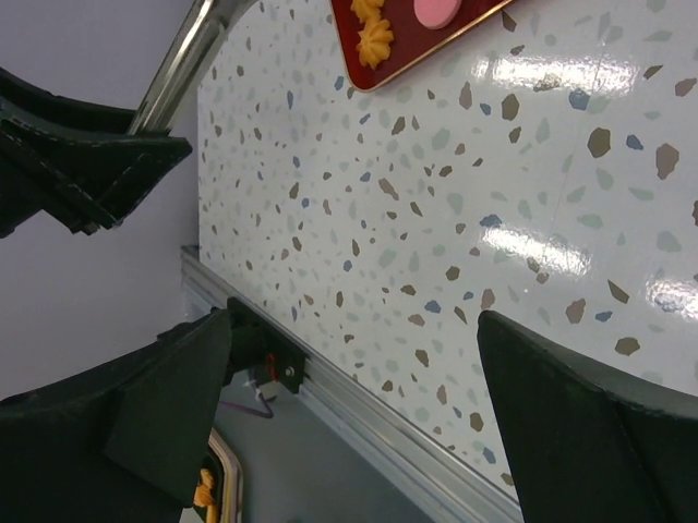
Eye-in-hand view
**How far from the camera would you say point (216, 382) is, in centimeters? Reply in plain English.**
Point (216, 382) sits 13 cm from the camera.

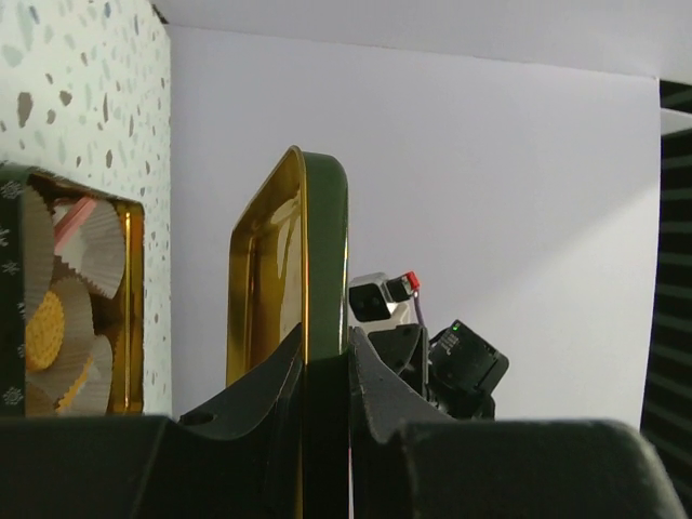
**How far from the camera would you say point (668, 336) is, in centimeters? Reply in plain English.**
Point (668, 336) sits 215 cm from the camera.

